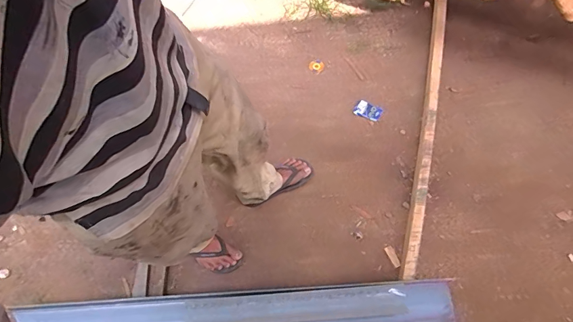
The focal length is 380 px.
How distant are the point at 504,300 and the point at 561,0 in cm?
139.1

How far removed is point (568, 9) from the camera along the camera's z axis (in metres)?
1.760

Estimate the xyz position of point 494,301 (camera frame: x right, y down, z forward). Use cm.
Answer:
(67.2, 45.6, 123.2)

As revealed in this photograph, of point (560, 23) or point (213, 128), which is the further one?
point (560, 23)

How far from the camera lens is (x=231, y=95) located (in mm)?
762

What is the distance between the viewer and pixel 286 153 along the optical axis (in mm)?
1425

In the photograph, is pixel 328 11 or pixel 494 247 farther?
pixel 328 11

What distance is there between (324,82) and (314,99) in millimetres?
89

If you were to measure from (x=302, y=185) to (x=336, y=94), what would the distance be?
1.376 feet

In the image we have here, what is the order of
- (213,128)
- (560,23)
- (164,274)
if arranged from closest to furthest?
(213,128) → (164,274) → (560,23)

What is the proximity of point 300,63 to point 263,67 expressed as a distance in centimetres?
15.5

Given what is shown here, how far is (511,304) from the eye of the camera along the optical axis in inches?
48.34

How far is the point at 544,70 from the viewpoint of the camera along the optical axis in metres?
1.644

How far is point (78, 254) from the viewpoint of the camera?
50.59 inches

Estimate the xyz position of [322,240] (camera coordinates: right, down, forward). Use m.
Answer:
(0.121, 0.272, 1.299)

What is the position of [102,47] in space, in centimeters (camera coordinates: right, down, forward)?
(-14.4, -8.8, 30.4)

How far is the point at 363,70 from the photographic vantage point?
159.9cm

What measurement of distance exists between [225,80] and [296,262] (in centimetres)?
72.4

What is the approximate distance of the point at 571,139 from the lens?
1.481 metres

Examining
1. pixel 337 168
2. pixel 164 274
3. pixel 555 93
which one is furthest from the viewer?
pixel 555 93

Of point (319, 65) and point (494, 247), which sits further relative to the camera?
point (319, 65)

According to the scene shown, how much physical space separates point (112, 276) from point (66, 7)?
117.7 centimetres

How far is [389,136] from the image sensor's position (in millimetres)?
1472
